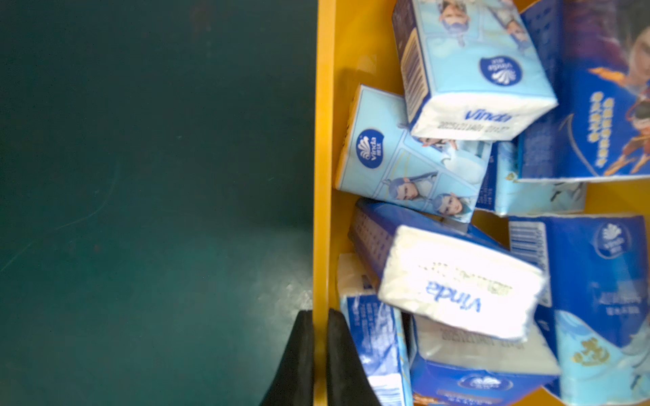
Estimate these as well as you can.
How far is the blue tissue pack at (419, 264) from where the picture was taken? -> about 2.9 inches
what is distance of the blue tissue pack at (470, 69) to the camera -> about 3.5 inches
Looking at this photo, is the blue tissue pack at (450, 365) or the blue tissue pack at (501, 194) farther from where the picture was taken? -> the blue tissue pack at (501, 194)
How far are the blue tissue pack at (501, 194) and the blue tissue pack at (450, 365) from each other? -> about 3.1 inches
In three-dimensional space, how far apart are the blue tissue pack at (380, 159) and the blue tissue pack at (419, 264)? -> about 2.1 inches
